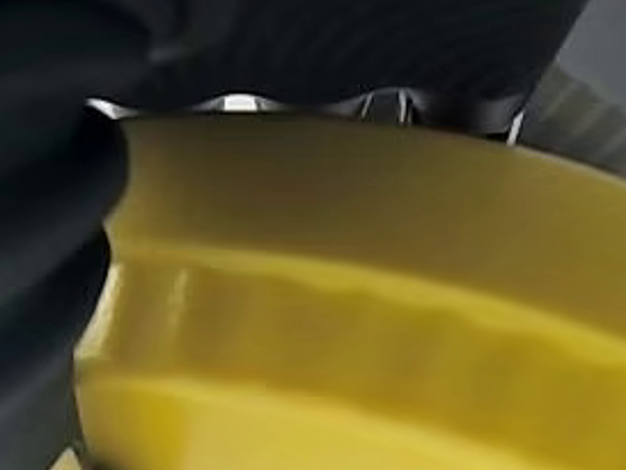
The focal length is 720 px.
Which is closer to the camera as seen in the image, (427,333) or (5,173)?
(5,173)

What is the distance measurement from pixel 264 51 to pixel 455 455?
0.05 metres

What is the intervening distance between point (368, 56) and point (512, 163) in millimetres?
22

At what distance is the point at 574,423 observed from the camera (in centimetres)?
7.6

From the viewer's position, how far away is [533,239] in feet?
0.27

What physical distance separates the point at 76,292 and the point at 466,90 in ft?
0.16

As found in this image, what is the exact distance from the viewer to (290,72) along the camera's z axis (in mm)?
83

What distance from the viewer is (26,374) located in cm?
5.9

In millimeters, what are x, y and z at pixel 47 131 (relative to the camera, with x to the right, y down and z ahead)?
(-20, -7, 54)

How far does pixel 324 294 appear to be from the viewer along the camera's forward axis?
0.08 m

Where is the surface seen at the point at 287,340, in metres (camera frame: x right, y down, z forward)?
(-0.003, 0.012, 0.081)

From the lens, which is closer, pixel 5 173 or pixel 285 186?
pixel 5 173

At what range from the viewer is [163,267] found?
0.09 m

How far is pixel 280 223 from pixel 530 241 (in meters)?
0.03

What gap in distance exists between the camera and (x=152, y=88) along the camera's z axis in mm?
88

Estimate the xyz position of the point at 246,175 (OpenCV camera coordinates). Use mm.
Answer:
(-8, -7, 91)

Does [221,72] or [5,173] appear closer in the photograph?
[5,173]

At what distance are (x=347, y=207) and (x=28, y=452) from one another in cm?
4.5

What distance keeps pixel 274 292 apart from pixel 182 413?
28 mm

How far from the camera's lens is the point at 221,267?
8.4 cm

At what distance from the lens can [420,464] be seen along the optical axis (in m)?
0.09
